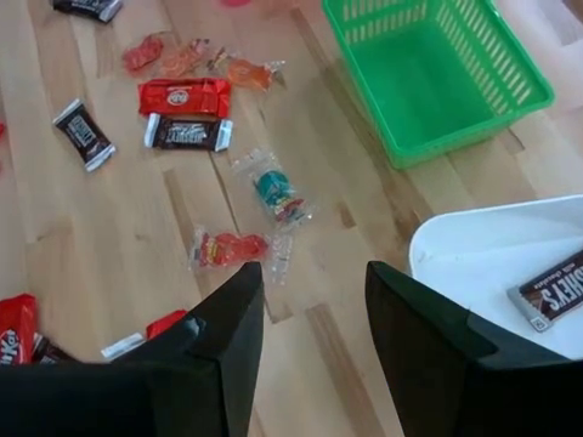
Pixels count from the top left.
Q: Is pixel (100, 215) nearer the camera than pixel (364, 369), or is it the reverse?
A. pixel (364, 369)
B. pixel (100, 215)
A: A
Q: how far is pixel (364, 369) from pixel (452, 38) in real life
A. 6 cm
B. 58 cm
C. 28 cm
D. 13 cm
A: C
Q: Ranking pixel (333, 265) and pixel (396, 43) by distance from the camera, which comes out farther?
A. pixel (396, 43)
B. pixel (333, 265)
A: A
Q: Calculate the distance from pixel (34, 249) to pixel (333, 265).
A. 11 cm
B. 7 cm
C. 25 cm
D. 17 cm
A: C
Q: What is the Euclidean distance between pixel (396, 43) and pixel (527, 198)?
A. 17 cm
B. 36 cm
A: A
